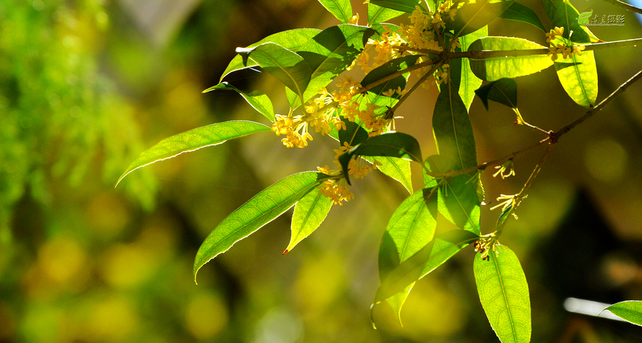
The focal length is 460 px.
Q1. Could you figure out which of the green leaf at pixel [193, 142] and the flower cluster at pixel [561, 46] is farther away?
A1. the green leaf

Q2. Range to pixel [333, 42]? Give it in mm.
A2. 261 mm

Q3. Report the depth value at pixel [309, 183]. Give it in mm.
A3. 305 mm

Q4. Work out how far pixel [444, 9] is from the camera's viewpoint. Give it in mm.
A4. 277 mm

Q5. What's the distance between pixel [444, 9] and pixel [333, 42]? Give it in mm.
A5. 74 mm

Q6. If I'm looking through this camera, how far away is pixel [317, 118]? Give it in mm.
A6. 273 mm

Q7. Not the pixel distance, the real one: how far is the flower cluster at pixel [561, 46] from the green leaf at pixel [193, 142]? Give it in mm.
A7. 224 mm

